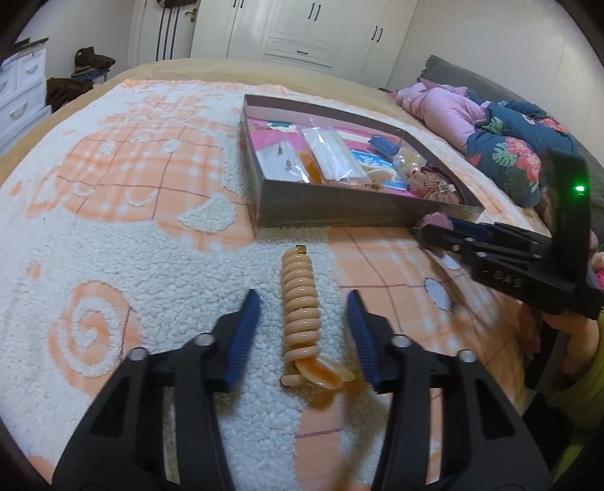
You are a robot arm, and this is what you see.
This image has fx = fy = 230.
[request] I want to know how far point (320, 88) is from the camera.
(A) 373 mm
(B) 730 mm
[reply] B
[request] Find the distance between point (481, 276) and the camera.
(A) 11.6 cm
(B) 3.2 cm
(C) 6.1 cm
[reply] A
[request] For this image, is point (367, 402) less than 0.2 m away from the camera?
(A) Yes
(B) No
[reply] A
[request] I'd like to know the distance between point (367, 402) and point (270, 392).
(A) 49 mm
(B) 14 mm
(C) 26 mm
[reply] A
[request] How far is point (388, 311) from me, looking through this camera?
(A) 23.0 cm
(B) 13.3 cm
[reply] B
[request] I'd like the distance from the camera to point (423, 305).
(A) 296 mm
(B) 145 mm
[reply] B
